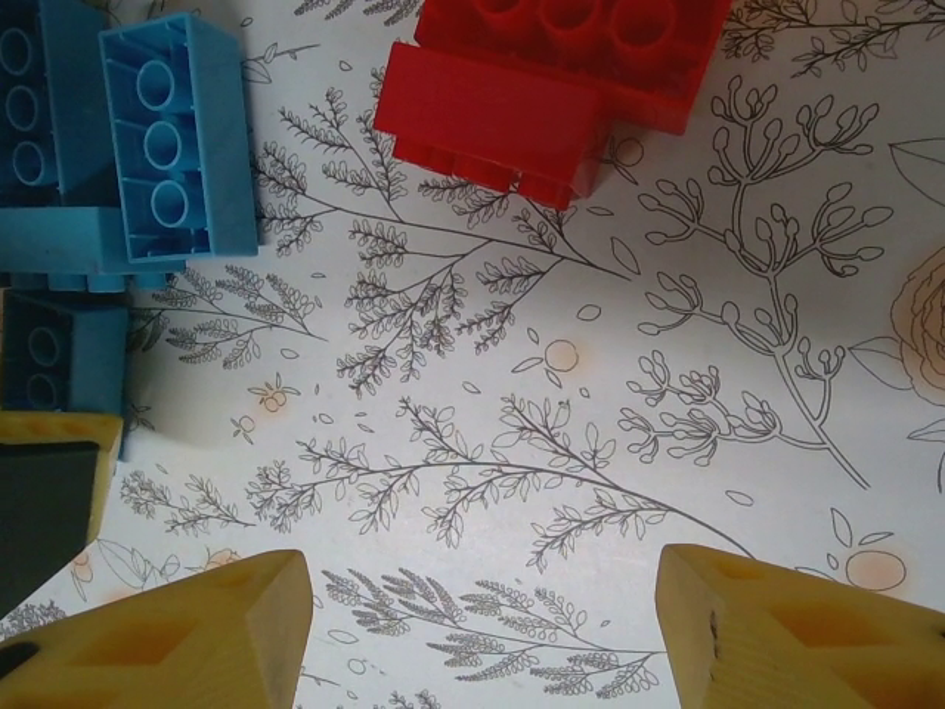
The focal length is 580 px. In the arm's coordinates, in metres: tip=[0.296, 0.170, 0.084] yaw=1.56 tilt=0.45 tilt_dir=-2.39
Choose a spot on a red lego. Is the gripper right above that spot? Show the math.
Red lego: at (547, 74)
Spot straight below the gripper: (562, 451)
Offset right in the picture ≈ 0.002 m
Offset up in the picture ≈ 0.092 m
Picture right, in the arm's axes = (cos(yaw), sin(yaw)) = (cos(1.56), sin(1.56)) = (0.011, 1.000)
Picture up, in the arm's axes = (-sin(yaw), cos(yaw)) = (-1.000, 0.011)
Move = offset right × picture right + offset up × picture up = 0.002 × (0.011, 1.000) + 0.092 × (-1.000, 0.011) = (-0.092, 0.003) m
New position = tip + move = (0.296, 0.170) + (-0.092, 0.003) = (0.204, 0.173) m
Distance to move = √((-0.092)² + 0.003²) = 0.092 m
Lined up (within 0.02 m)? 0.092 ≥ 0.02, so no
